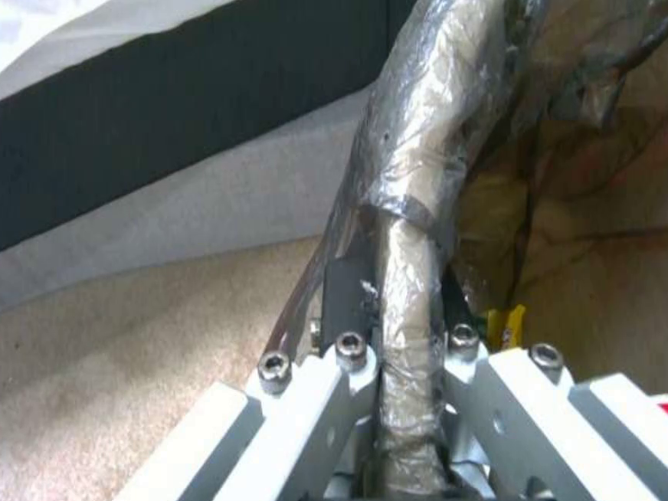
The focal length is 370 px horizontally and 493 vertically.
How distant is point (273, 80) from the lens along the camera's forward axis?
0.413 m

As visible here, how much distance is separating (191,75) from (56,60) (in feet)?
0.369

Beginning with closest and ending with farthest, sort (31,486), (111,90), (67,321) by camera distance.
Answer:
(111,90)
(31,486)
(67,321)

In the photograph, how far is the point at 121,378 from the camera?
1.643ft

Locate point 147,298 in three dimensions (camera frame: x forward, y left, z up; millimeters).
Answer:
(557, 280, -54)

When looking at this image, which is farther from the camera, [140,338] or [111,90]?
[140,338]

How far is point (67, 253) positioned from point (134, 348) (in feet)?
0.513

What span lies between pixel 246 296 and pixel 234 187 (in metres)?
0.119

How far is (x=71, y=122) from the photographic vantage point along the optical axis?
36.0 centimetres

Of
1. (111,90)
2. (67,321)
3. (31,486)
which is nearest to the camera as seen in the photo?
(111,90)

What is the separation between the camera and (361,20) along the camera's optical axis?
409mm

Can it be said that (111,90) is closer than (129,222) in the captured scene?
Yes

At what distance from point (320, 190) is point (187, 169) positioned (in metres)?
0.176

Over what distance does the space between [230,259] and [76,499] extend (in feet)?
0.955

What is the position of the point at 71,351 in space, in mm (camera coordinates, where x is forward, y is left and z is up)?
(530, 377, -109)

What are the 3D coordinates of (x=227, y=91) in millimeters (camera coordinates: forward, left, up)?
(402, 115, 128)

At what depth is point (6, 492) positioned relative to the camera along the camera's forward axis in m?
0.449

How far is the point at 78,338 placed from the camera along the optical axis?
0.538 meters

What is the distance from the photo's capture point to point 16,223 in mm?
401

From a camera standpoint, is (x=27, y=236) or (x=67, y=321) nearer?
(x=27, y=236)

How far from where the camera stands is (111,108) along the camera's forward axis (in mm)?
365

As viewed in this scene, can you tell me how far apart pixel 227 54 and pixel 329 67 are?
114 mm

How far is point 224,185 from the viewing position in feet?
1.634
